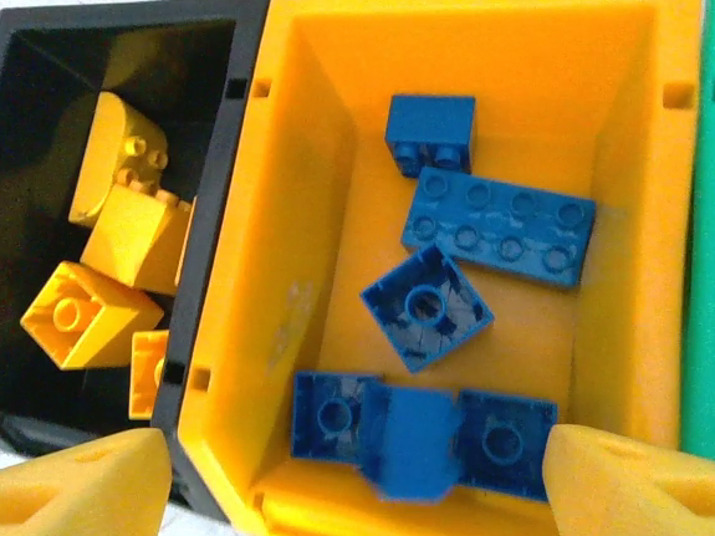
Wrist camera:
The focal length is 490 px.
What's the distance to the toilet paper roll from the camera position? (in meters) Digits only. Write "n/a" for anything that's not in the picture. n/a
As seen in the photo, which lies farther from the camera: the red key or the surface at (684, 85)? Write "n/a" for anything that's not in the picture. n/a
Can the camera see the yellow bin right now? Yes
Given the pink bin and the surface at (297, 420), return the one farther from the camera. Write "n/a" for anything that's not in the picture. n/a
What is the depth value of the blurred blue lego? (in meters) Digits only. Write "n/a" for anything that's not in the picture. 0.148
